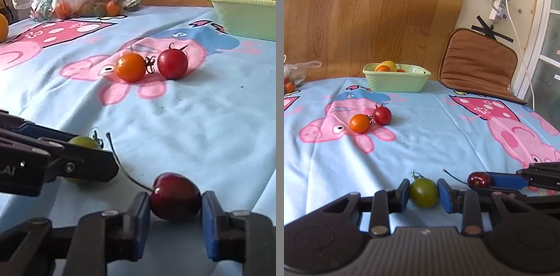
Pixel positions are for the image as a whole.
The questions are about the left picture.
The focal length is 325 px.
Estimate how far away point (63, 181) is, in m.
0.204
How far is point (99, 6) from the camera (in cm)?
61.3
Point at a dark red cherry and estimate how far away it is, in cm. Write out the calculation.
Location: (175, 196)
Endpoints: (169, 221), (182, 176)
Span in pixels = √((182 − 169)² + (221 − 176)²) = 47 px
True span ≈ 2.2 cm
Distance = focal length × true span / span in pixels = 325 × 2.2 / 47 = 15.2 cm
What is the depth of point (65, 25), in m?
0.575
